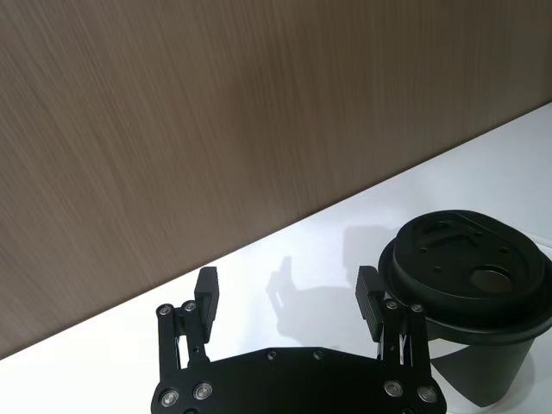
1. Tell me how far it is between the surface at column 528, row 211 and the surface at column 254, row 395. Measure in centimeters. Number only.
37.9
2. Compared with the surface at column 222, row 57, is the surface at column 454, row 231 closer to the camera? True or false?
True.
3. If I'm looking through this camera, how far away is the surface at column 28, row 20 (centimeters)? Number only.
25.5
